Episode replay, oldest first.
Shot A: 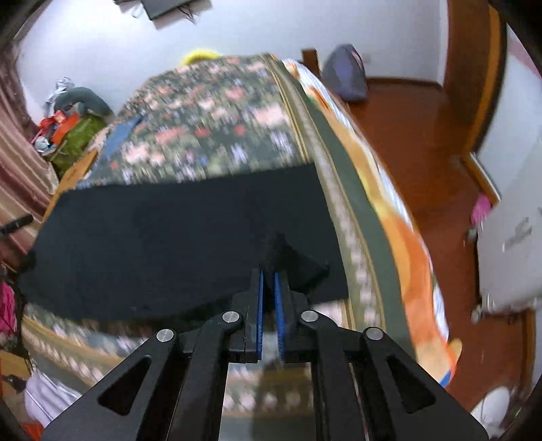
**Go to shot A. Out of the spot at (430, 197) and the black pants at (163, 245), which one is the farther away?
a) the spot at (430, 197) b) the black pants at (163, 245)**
a

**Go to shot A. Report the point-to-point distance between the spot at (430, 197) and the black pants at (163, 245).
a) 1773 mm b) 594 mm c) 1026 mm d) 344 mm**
c

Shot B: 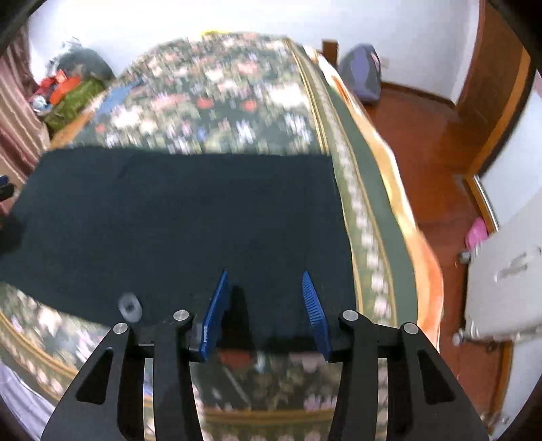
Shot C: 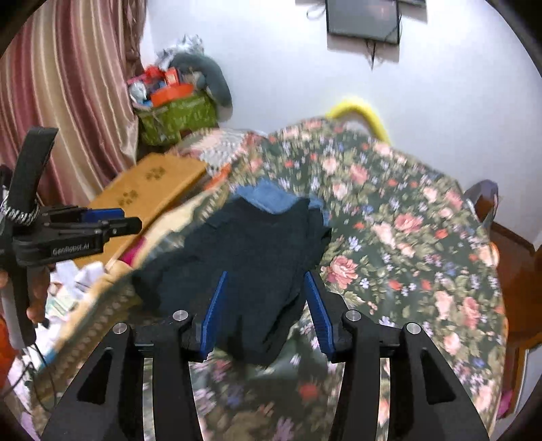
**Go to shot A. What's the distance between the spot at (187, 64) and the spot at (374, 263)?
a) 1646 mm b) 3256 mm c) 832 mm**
a

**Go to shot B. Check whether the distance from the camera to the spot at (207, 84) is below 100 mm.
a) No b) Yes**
a

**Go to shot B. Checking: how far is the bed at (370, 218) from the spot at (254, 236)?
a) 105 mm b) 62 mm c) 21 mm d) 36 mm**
a

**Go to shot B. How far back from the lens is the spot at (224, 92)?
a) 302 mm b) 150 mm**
a

